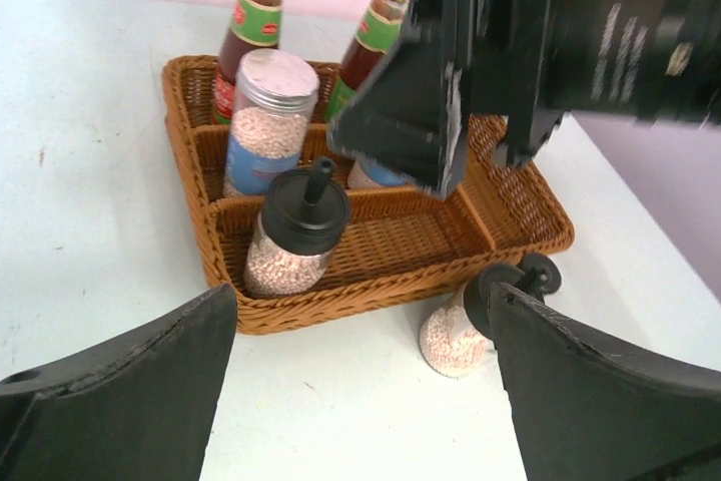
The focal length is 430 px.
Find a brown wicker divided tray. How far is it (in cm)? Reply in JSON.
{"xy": [422, 241], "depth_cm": 47.7}
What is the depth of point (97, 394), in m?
0.07
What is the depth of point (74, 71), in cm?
45.1
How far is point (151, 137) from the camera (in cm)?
43.8
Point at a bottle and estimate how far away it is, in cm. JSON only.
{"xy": [277, 77], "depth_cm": 30.8}
